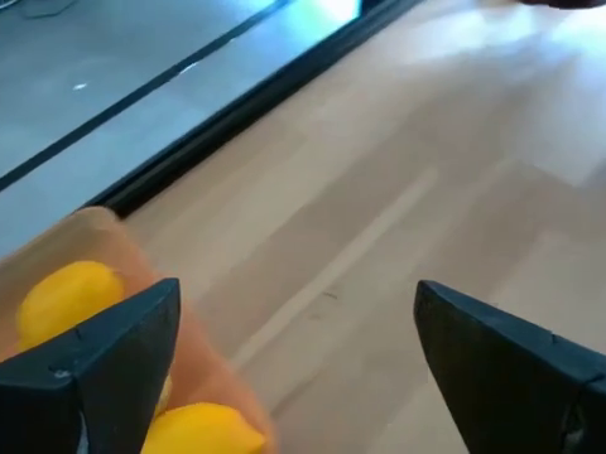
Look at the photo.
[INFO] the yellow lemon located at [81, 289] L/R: Left
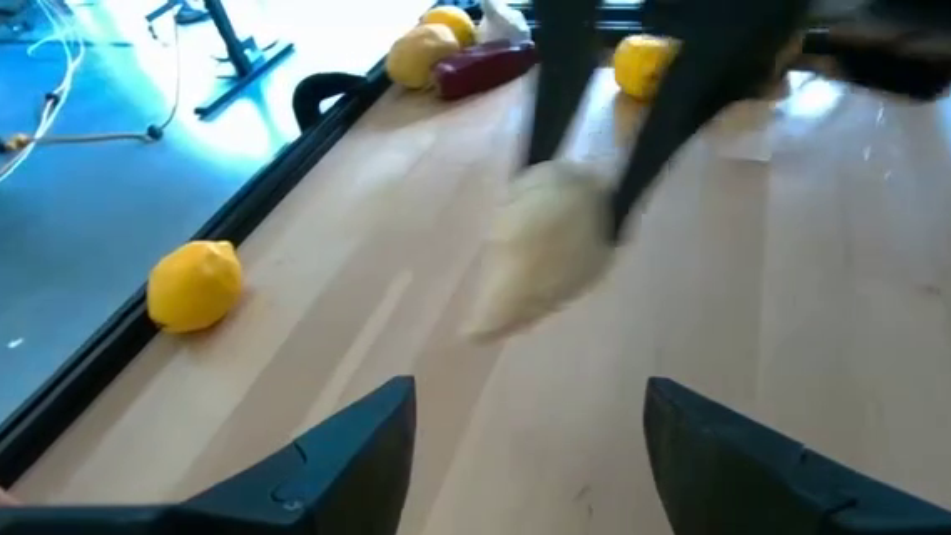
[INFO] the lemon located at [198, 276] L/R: Left
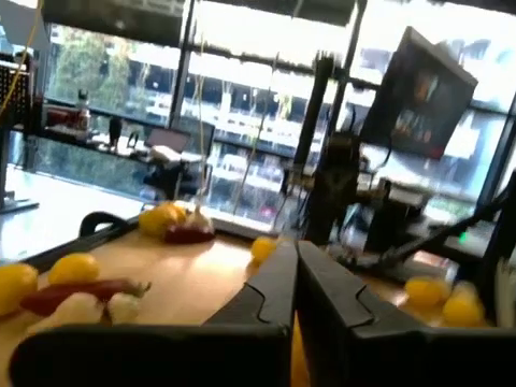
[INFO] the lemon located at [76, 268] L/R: Left
